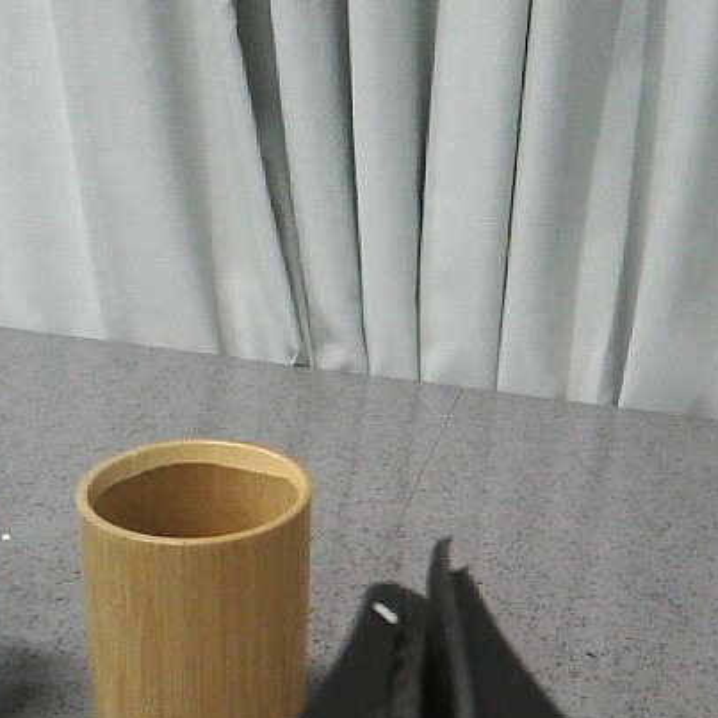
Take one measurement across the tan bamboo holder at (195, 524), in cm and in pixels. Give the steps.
True size ≈ 7.6 cm
Edges: (90, 648), (307, 631)
Apparent size = √((307 - 90)² + (648 - 631)²) = 218 px
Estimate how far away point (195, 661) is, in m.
0.297
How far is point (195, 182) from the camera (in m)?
0.804
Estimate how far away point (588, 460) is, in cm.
66.6
